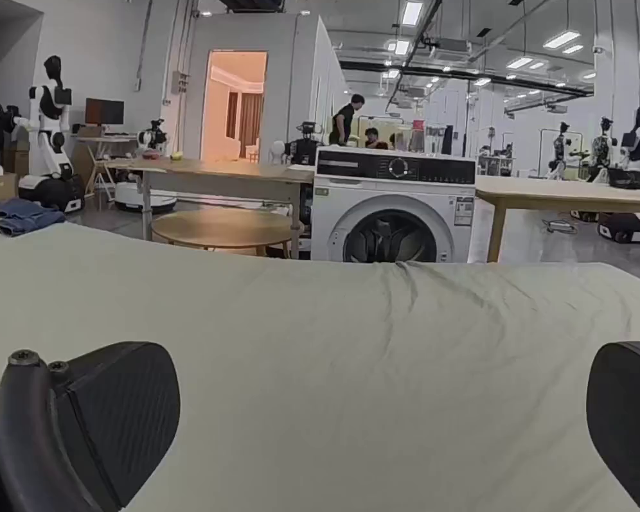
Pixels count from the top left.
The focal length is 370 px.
**Question:** Does the point at (549, 133) or the point at (588, 322) sit farther from the camera?
a) the point at (588, 322)
b) the point at (549, 133)
**Answer:** b) the point at (549, 133)

**Question:** When you look at this picture and think about how far things are from the camera, which would you say is nearer, the point at (607, 15) or the point at (440, 156)?
a) the point at (440, 156)
b) the point at (607, 15)
**Answer:** a) the point at (440, 156)

**Question:** depth from camera for the point at (471, 376)
a) 0.5 meters
b) 0.9 meters
**Answer:** a) 0.5 meters

**Question:** what is distance of the point at (317, 201) to the camera
a) 1.3 meters
b) 2.8 meters
c) 6.2 meters
d) 0.6 meters
**Answer:** a) 1.3 meters

**Question:** is the point at (256, 224) further away than 1.1 meters from cam
a) Yes
b) No
**Answer:** a) Yes

**Question:** So how far is the point at (317, 201) from the point at (549, 133)?
a) 14.3 meters
b) 6.7 meters
**Answer:** b) 6.7 meters

